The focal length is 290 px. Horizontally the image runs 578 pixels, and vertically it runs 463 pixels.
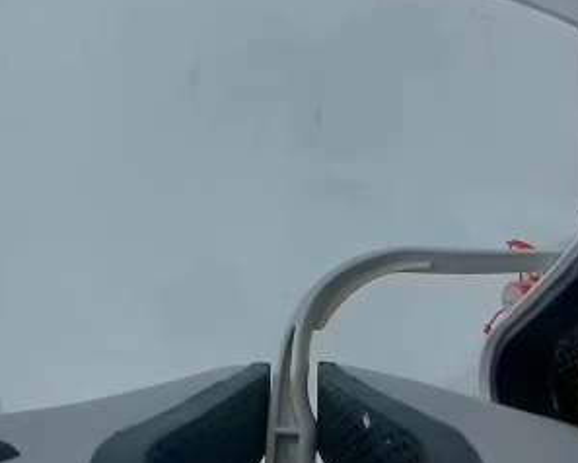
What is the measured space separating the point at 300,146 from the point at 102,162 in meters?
0.496

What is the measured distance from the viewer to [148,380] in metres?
0.735

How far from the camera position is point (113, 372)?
74.2cm

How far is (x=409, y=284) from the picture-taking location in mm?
631

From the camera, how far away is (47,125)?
646 mm

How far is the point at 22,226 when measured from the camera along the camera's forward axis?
69.4 centimetres

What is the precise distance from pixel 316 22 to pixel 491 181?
0.547 meters

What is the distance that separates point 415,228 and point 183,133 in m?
0.570

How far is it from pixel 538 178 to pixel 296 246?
2.045ft

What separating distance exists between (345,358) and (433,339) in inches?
8.56

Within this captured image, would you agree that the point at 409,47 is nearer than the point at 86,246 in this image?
Yes

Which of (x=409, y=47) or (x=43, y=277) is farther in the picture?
(x=43, y=277)

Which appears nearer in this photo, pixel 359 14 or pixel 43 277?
pixel 359 14

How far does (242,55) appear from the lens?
23.65 inches

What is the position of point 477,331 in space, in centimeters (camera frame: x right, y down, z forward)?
(46.8, 25.1, 64.3)

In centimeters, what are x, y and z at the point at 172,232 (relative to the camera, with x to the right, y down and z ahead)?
(-27.6, 0.3, 66.6)

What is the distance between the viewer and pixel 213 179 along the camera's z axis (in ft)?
2.112

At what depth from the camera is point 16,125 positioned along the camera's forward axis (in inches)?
25.64

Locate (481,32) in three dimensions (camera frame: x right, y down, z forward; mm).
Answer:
(469, -479, 554)

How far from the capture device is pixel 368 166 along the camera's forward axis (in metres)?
0.620

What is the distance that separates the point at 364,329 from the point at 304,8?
0.756 metres
